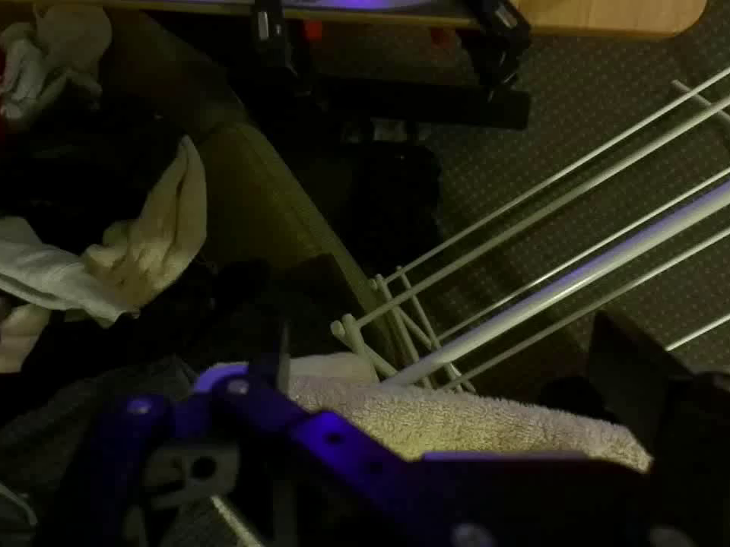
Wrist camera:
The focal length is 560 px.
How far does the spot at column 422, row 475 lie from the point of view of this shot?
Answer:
Approximately 3.3 in.
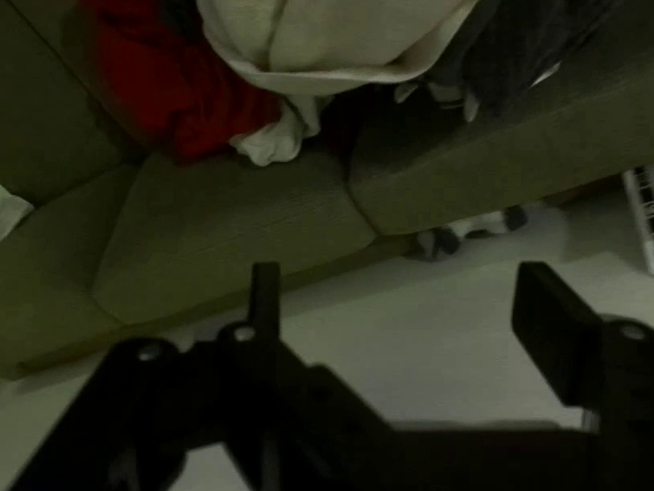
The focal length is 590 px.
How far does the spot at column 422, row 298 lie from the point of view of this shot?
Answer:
Approximately 35.9 in.
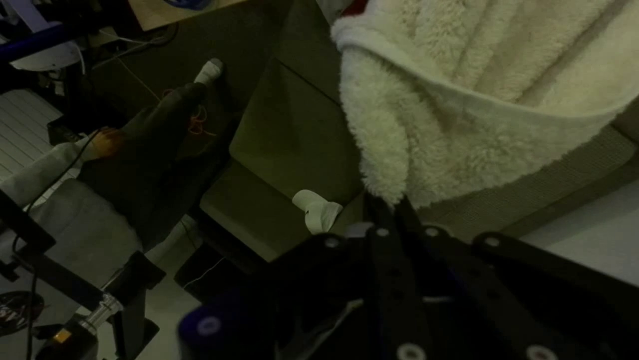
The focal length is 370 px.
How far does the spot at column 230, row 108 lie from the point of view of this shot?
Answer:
Approximately 81.8 in.
